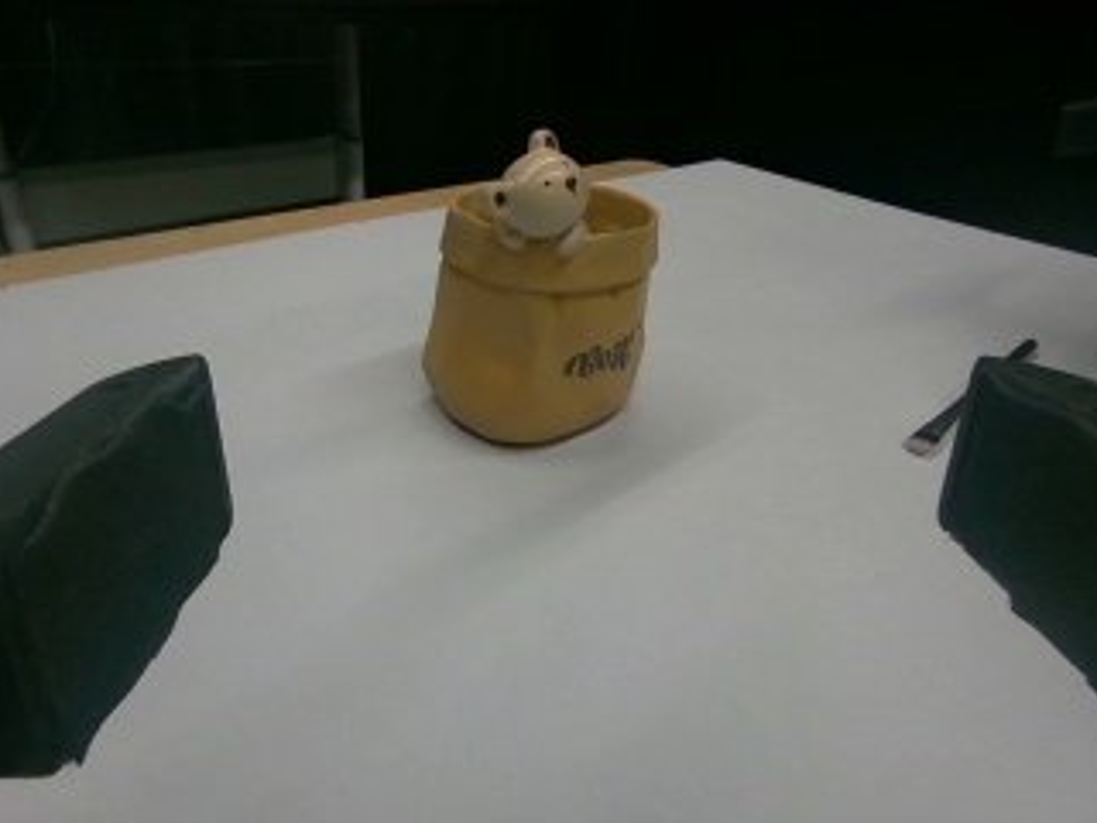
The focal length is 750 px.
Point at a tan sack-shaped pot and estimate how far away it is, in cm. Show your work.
Position in the image: (533, 341)
Endpoints: (437, 297), (641, 327)
Span in the image = √((641 − 437)² + (327 − 297)²) = 206 px
Real span ≈ 7.4 cm
Distance = focal length × real span ÷ span in the image = 750 × 7.4 ÷ 206 = 26.9 cm
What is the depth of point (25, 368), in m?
0.295
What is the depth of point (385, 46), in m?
2.189
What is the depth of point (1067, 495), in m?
0.070
